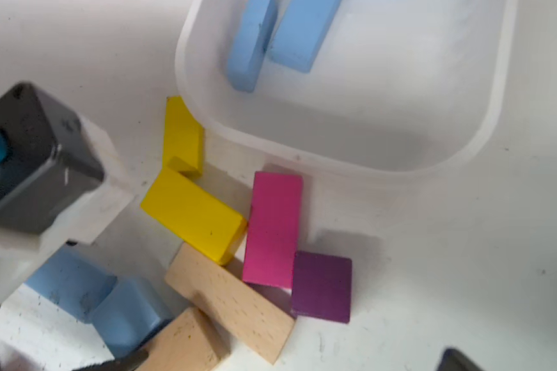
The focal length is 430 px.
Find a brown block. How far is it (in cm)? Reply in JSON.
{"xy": [237, 307], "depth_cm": 23.7}
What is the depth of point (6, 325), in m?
0.28
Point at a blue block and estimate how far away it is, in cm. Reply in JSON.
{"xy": [301, 32], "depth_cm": 28.7}
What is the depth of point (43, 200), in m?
0.12
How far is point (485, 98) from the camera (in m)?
0.20
